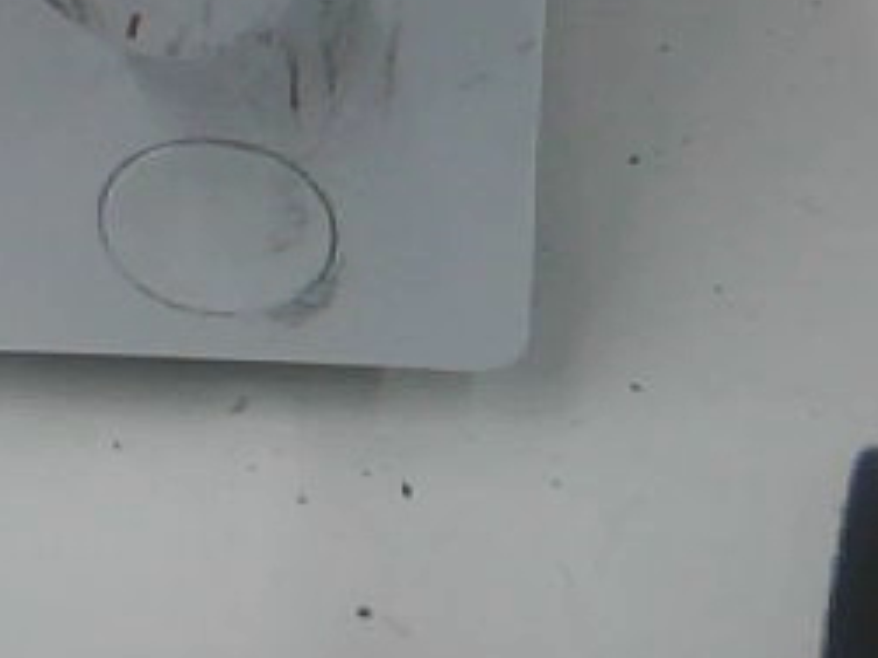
State which way the round button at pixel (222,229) must move sideways for it to be horizontally centred in the photo. right
Does the round button exceed the width that fits between gripper fingers opened to 0.06 metres? Answer yes or no. no
